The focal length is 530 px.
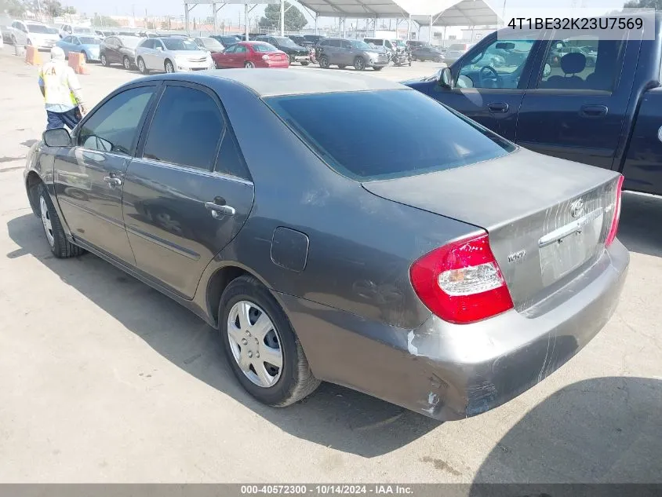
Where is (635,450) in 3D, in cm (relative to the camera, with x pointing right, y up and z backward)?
(141, -94, -248)

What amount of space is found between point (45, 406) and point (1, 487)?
549 mm

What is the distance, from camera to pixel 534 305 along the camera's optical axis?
7.34 ft

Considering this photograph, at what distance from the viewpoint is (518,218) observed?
6.79ft

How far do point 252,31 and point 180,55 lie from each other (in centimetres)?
4703

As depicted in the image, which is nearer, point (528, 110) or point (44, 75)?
point (528, 110)

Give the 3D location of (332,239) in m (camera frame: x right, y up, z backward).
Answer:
(0.00, 0.04, -2.18)

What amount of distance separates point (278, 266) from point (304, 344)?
37 centimetres

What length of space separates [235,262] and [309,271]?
1.71ft

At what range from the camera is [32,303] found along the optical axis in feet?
12.9

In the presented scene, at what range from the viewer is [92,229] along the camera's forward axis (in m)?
3.93

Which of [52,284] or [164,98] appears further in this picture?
[52,284]

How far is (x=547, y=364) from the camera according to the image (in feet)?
7.36

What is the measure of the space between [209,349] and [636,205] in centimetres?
520

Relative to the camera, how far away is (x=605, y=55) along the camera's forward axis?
485cm

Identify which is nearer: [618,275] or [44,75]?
[618,275]

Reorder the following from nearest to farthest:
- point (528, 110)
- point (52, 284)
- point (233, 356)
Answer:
point (233, 356), point (52, 284), point (528, 110)

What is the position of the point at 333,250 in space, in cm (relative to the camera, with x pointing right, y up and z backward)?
(1, -1, -217)

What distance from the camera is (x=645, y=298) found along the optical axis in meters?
3.92

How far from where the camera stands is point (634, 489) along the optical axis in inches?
89.5

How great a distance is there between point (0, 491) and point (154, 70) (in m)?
24.7

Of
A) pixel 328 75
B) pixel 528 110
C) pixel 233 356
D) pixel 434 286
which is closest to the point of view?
pixel 434 286

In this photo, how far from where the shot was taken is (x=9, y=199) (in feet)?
21.4
